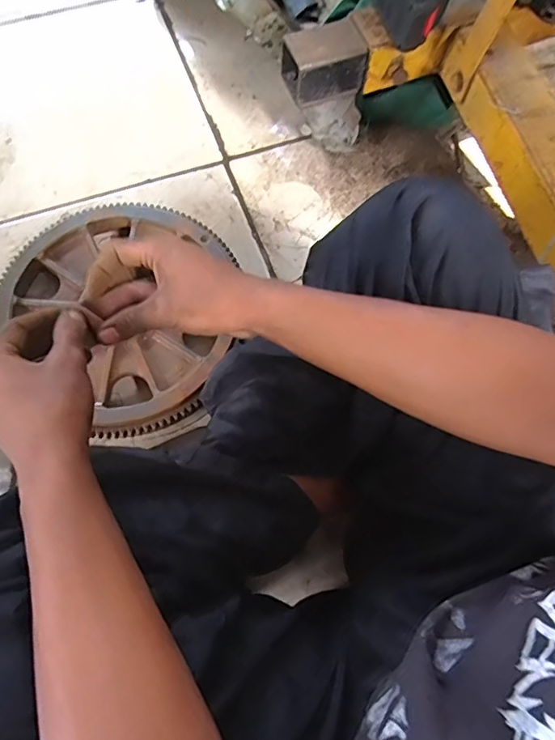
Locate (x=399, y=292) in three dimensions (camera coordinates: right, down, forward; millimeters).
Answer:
(98, -62, 407)

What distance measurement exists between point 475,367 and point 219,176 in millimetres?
559

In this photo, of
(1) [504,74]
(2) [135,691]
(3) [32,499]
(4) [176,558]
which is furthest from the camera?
(1) [504,74]

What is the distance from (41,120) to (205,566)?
741mm

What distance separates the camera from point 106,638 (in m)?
0.271

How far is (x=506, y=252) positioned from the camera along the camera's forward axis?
41.5 cm

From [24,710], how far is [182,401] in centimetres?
35.9

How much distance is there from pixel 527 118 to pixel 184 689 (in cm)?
67.1

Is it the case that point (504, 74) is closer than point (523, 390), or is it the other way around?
point (523, 390)

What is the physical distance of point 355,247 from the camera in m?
0.432

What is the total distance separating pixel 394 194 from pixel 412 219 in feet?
0.126

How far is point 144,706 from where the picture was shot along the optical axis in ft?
0.839

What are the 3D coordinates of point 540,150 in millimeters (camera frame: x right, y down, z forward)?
(307, -255, 589)

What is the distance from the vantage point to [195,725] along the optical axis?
264 millimetres

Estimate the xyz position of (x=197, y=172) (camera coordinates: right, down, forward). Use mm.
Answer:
(-121, -302, 770)

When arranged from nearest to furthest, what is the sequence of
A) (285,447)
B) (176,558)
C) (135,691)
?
(135,691), (176,558), (285,447)

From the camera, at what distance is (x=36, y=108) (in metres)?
0.796

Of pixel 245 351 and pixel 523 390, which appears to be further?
pixel 245 351

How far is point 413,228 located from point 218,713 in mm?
383

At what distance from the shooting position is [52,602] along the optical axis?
0.277m

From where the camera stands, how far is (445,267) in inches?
15.94

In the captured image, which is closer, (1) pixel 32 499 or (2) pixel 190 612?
(1) pixel 32 499

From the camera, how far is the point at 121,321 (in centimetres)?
39.2
